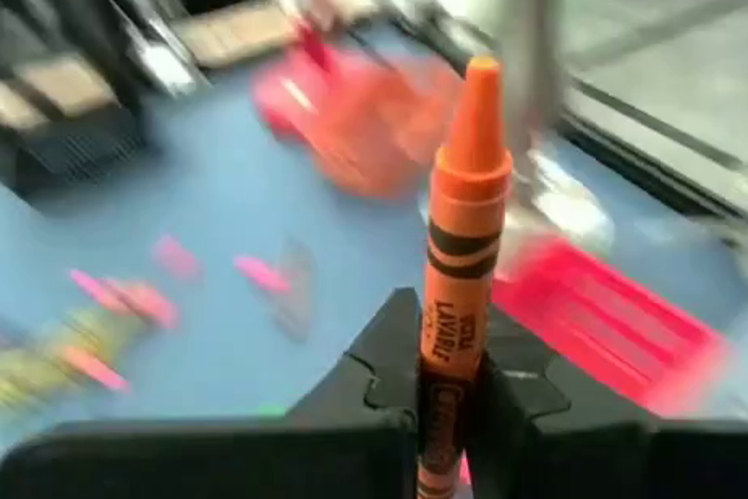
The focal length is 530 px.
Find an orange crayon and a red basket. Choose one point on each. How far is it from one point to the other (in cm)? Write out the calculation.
Orange crayon: at (473, 157), depth ~ 5.7 cm
Red basket: at (650, 350), depth ~ 31.0 cm
Difference across the image ~ 16.7 cm
Depth difference = 31.0 - 5.7 = 25.3 cm
Total distance = sqrt(difference across the image**2 + depth difference**2) = sqrt(16.7**2 + 25.3**2) = 30.3 cm
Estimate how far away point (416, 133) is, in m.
0.55
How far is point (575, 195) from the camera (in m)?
0.39
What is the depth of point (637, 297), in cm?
30.4
